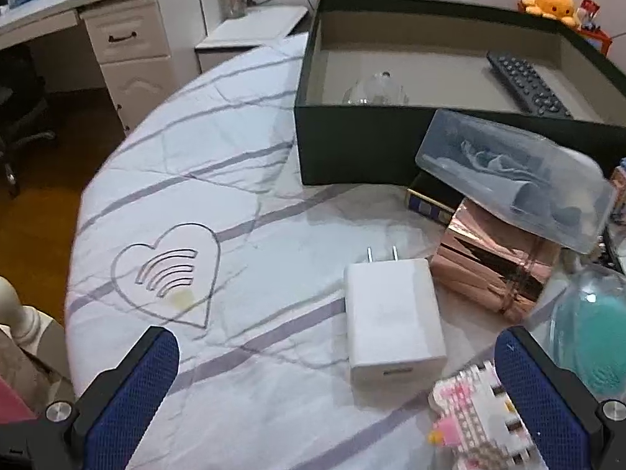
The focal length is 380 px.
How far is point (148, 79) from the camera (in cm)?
105.9
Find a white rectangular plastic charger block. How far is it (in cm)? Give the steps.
Location: (392, 308)
Edge pixels: (347, 323), (439, 317)
Size in pixels = √((439 − 347)² + (323 − 317)²) = 92 px
Real size ≈ 3.8 cm
Distance = focal length × real size / size in pixels = 380 × 3.8 / 92 = 15.7 cm
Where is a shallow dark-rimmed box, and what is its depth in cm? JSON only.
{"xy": [433, 46], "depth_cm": 37.9}
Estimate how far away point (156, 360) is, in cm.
9.1
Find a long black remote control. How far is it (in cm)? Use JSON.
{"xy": [536, 100], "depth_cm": 27.6}
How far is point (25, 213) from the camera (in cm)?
121.4
